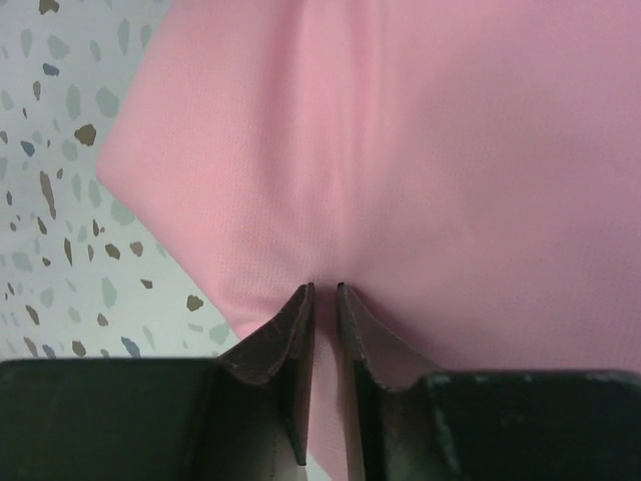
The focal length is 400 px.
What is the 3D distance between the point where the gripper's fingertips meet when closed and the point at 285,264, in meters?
0.019

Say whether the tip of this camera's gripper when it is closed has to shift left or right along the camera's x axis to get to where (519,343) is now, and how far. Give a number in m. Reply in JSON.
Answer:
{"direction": "right", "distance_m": 0.058}

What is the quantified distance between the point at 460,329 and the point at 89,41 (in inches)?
9.08

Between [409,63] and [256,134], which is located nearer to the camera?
[409,63]

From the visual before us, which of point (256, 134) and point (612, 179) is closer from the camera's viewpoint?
point (612, 179)

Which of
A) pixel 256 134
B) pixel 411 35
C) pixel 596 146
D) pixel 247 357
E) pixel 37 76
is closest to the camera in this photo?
pixel 247 357

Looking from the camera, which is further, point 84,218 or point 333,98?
point 84,218

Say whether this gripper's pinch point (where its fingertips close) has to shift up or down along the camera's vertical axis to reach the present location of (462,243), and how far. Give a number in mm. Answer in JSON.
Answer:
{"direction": "up", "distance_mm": 19}

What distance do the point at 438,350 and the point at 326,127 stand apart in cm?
8.5

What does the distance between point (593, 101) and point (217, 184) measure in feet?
0.408

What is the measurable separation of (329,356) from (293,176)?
68mm

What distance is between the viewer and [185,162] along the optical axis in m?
0.162

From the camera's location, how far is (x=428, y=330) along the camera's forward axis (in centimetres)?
13.0

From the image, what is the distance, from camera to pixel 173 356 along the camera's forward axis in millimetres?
228

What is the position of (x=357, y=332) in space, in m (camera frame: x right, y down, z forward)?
(0.007, 0.021, 0.096)

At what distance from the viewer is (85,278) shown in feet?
0.820

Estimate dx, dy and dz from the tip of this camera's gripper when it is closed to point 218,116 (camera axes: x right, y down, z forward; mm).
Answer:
(-41, -68, 2)

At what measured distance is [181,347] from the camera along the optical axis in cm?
21.7

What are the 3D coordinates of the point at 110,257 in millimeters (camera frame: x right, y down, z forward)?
(-130, 6, 233)

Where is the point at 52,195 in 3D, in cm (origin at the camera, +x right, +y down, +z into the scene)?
(-17.8, -3.3, 25.1)

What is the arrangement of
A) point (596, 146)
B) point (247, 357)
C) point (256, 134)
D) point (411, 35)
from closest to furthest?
point (247, 357) → point (596, 146) → point (411, 35) → point (256, 134)

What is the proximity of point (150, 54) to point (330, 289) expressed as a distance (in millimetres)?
130

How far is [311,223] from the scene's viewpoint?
0.472 feet

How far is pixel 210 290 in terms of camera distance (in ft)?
0.563

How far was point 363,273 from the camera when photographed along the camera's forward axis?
0.139 meters

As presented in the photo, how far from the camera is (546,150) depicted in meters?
0.105

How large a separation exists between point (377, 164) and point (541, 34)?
5.7 centimetres
